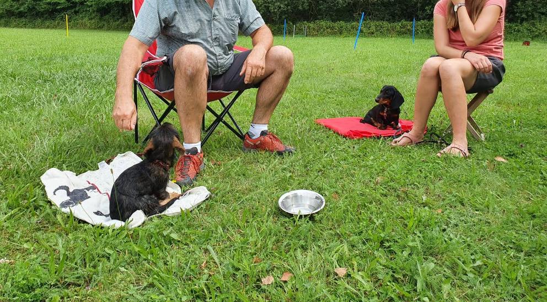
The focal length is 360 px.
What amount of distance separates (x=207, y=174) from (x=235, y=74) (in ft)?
2.67

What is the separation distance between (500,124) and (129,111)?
11.8 feet

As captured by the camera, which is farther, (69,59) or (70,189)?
(69,59)

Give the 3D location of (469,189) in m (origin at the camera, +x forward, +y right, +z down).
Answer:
(2.34, 1.26, 0.25)

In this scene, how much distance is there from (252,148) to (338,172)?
0.76 m

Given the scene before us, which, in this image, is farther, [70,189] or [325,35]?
[325,35]

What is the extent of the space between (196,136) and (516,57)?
10.9 metres

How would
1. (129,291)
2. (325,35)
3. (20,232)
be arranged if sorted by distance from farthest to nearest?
(325,35) > (20,232) > (129,291)

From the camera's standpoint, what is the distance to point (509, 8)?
907 inches

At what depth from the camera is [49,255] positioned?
1.64 meters

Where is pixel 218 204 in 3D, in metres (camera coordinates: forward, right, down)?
(2.18, -0.33, 0.32)

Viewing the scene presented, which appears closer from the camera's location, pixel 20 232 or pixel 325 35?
pixel 20 232

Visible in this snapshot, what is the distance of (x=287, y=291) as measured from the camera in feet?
4.87

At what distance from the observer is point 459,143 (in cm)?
289

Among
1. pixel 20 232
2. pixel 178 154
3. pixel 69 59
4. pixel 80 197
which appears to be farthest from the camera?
pixel 69 59

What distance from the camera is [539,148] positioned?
9.82 ft

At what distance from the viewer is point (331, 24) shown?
2561 cm

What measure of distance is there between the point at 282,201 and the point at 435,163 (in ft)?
4.35

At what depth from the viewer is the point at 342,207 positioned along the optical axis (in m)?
2.11

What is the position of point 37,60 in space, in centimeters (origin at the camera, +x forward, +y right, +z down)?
(671, -435, -167)

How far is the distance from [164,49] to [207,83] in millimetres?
487

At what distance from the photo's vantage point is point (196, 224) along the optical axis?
6.39ft

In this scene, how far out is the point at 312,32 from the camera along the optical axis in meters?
26.0
